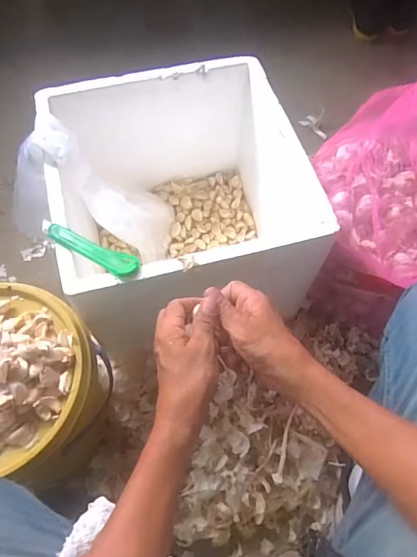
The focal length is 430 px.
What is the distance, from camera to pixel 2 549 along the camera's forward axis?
0.35 m

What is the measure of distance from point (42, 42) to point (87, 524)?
1.66 meters

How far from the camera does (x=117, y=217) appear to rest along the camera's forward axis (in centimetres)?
73.5

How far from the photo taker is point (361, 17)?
147.4cm

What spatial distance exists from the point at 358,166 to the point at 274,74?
0.98 meters

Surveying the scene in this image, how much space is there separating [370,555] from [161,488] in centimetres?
22.2

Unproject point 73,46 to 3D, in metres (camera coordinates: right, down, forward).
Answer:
(-0.492, -0.848, 1.581)

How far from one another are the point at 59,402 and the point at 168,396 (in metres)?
0.23

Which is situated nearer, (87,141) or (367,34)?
(87,141)

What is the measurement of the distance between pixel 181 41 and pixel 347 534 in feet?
5.58

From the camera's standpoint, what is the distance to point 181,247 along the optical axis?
0.94 m

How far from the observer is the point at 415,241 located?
724 mm

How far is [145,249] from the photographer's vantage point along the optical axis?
0.82m

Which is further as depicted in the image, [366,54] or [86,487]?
[366,54]

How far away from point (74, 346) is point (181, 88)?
487 millimetres

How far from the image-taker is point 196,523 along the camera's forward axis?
713mm

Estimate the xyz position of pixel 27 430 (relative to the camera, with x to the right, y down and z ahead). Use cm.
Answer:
(-23.0, 19.3, 55.2)

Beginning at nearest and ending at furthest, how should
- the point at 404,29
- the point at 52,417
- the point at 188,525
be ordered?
1. the point at 52,417
2. the point at 188,525
3. the point at 404,29

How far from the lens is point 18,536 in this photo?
1.210ft

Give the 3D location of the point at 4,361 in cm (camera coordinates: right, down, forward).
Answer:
(-25.5, 10.4, 54.1)

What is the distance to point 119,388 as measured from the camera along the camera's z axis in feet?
2.54

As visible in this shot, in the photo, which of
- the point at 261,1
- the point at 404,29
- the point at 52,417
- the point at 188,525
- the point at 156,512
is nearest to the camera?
the point at 156,512

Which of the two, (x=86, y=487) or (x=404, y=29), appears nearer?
(x=86, y=487)
